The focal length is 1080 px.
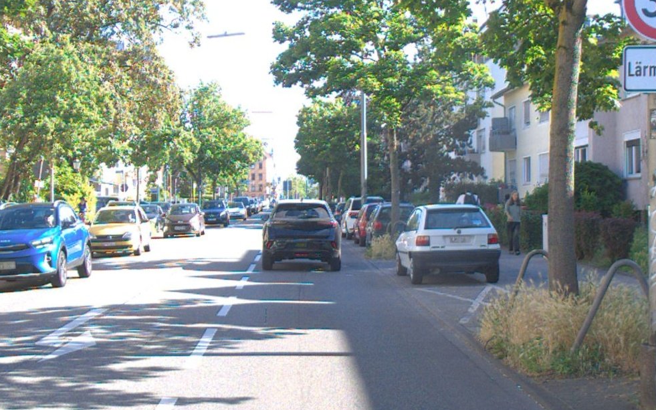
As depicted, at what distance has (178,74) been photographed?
152 feet

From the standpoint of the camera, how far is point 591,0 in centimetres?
1130

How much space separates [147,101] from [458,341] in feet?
126

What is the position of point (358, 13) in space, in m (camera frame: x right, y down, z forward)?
(0.86, -5.08, 29.96)

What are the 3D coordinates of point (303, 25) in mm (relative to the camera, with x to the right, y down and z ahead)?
(-665, -4578, 28947)

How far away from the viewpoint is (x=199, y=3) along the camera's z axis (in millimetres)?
44743

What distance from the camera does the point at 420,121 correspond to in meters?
62.9

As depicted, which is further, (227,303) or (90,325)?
(227,303)

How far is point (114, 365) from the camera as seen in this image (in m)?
9.83

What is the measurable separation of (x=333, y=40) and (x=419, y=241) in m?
9.54

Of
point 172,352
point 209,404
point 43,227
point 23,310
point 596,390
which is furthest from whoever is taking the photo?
point 43,227

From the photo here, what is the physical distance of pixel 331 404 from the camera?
815 centimetres

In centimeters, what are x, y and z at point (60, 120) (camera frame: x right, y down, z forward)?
(-831, -252, 3328)

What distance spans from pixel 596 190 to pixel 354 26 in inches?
777

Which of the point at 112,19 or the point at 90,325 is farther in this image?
the point at 112,19

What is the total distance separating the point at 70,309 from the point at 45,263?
4.74 metres

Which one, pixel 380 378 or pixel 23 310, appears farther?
pixel 23 310

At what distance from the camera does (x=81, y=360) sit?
10064 millimetres

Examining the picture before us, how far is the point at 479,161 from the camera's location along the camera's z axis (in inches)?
3091

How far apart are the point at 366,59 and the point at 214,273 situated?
963 cm

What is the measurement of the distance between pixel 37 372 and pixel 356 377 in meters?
2.78

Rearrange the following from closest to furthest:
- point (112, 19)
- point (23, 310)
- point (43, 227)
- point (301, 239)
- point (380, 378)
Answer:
1. point (380, 378)
2. point (23, 310)
3. point (43, 227)
4. point (301, 239)
5. point (112, 19)

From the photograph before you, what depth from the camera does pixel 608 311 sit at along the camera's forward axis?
34.7 ft
